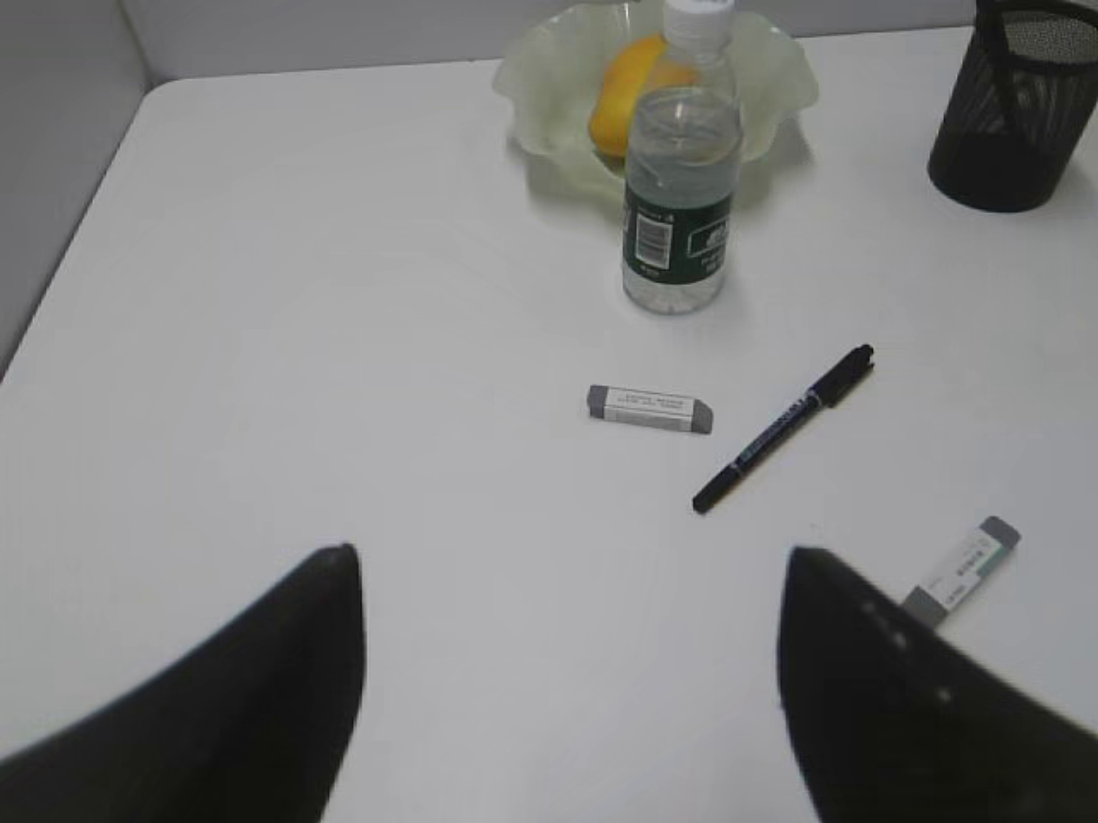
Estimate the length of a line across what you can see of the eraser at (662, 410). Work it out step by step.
Actual size ≈ 6.5 cm
Edges: (587, 400), (713, 418)
Size in pixels = √((713 - 587)² + (418 - 400)²) = 127 px
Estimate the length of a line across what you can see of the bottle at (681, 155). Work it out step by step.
Actual size ≈ 5.5 cm
Edges: (627, 154), (738, 158)
Size in pixels = √((738 - 627)² + (158 - 154)²) = 111 px
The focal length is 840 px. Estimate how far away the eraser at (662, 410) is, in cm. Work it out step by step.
Depth = focal length × actual size / size in pixels = 840 × 6.5 / 127 = 43.0 cm
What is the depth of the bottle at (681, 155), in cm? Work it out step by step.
Depth = focal length × actual size / size in pixels = 840 × 5.5 / 111 = 41.6 cm
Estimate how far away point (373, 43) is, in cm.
67.2
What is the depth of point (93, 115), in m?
0.596
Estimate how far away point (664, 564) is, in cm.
38.7
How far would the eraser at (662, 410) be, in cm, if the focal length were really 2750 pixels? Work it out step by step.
Depth = focal length × actual size / size in pixels = 2750 × 6.5 / 127 = 140.7 cm
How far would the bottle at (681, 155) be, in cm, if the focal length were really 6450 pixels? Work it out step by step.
Depth = focal length × actual size / size in pixels = 6450 × 5.5 / 111 = 319.6 cm
